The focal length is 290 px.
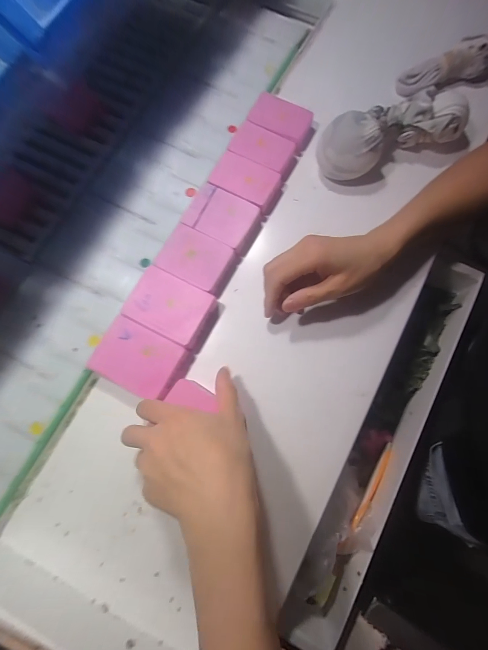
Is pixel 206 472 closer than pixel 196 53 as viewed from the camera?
Yes

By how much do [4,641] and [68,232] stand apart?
35.0 centimetres

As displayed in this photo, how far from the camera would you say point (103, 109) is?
38.3 cm

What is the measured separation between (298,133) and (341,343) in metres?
0.24

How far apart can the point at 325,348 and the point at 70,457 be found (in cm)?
27.1

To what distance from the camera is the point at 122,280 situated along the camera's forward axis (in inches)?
12.77

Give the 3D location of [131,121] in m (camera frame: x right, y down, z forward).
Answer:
(-0.134, -0.250, 0.375)

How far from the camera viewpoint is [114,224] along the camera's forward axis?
339 mm

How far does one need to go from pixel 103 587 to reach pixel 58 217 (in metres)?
0.38

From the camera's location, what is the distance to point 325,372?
286 millimetres

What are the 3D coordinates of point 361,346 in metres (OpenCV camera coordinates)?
(0.122, 0.022, 0.283)

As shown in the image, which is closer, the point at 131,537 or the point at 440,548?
the point at 131,537

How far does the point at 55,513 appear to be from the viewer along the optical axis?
0.940 ft

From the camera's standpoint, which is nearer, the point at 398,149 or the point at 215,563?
the point at 215,563

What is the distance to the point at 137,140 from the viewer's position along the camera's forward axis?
0.36 meters

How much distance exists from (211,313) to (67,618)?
276 mm

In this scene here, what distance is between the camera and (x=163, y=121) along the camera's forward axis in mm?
360

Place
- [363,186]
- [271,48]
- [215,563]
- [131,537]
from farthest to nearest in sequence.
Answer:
[271,48] → [363,186] → [131,537] → [215,563]

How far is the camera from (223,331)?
304 mm

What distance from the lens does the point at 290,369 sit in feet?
0.95

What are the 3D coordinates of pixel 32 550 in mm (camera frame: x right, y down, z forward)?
(-186, 202, 281)

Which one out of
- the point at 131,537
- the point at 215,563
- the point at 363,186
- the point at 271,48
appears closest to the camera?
the point at 215,563

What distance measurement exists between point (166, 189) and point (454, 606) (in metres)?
0.56
